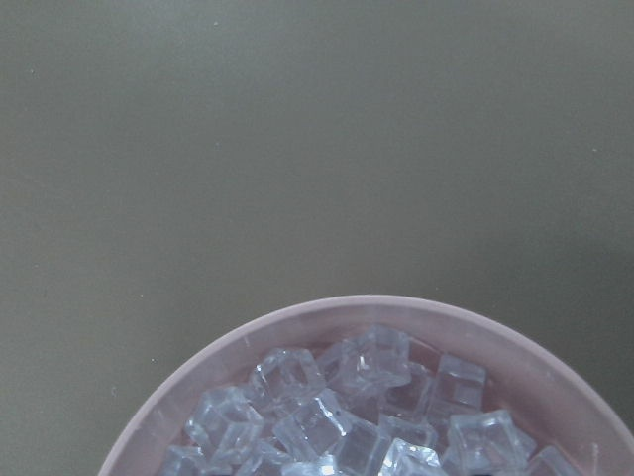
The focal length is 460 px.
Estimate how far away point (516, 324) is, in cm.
25.3
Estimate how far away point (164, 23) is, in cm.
29.0
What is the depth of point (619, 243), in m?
0.259
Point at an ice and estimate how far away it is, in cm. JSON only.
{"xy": [223, 425], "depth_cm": 18.9}
